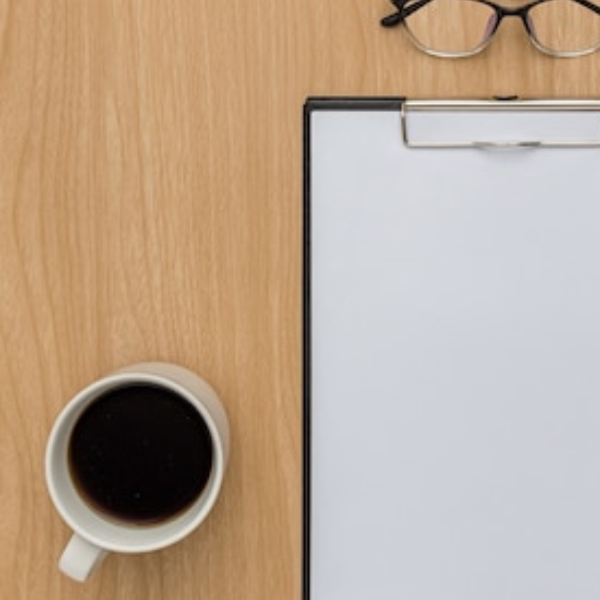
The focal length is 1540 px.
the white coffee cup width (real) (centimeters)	9.1
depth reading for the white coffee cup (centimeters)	79.5
